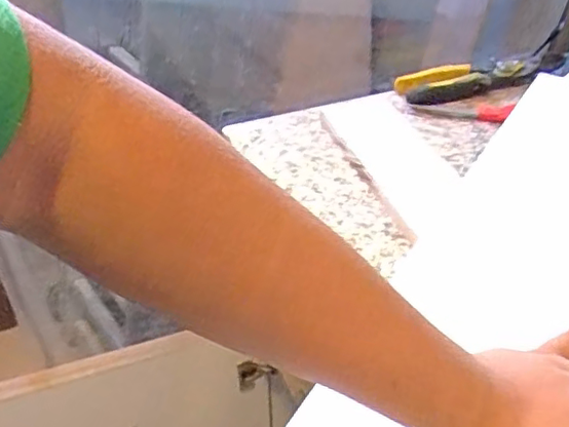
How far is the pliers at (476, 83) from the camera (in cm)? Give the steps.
Edge pixels: (396, 91), (540, 62)
True size across the view ≈ 18.1 cm
Size in pixels = √((540 − 396)² + (91 − 62)²) = 147 px
Focal length ≈ 640 px
Distance = focal length × true size / size in pixels = 640 × 18.1 / 147 = 78.8 cm
